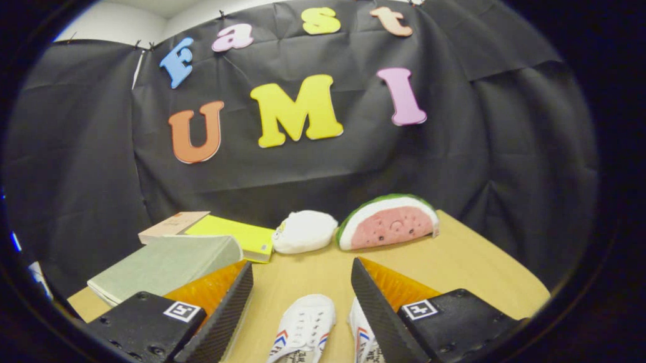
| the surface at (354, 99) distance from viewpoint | 74.5cm |
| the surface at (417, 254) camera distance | 41.1cm |
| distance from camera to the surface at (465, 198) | 75.3cm |
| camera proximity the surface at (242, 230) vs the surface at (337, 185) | the surface at (242, 230) |
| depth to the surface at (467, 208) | 75.6cm |
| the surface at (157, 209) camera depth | 78.2cm |
